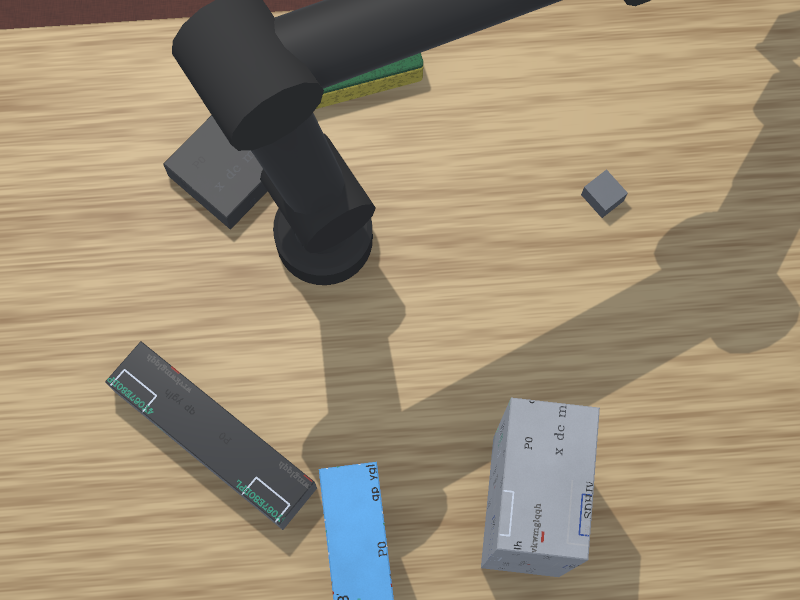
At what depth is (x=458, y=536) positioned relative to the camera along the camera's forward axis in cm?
101.5

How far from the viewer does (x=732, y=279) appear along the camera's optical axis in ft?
3.515

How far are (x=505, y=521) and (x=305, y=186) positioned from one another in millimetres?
252

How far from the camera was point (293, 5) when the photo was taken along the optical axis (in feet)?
6.323

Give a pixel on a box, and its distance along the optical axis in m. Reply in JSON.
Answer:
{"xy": [212, 435], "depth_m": 0.996}

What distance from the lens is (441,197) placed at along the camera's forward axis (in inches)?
42.83

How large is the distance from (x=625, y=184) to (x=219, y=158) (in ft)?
1.074

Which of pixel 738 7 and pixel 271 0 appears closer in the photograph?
pixel 738 7

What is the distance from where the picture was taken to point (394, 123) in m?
1.105

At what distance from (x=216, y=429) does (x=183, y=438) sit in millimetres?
25

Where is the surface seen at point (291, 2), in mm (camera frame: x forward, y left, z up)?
(1928, 155, 426)

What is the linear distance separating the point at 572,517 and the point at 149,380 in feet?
1.114

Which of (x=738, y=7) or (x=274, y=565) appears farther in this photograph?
(x=738, y=7)

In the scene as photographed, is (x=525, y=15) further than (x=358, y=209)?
Yes

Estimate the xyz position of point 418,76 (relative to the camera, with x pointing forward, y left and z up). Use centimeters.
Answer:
(110.3, -1.5, 18.3)

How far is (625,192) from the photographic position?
1070mm

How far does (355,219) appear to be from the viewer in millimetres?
966

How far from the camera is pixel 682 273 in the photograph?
1072mm
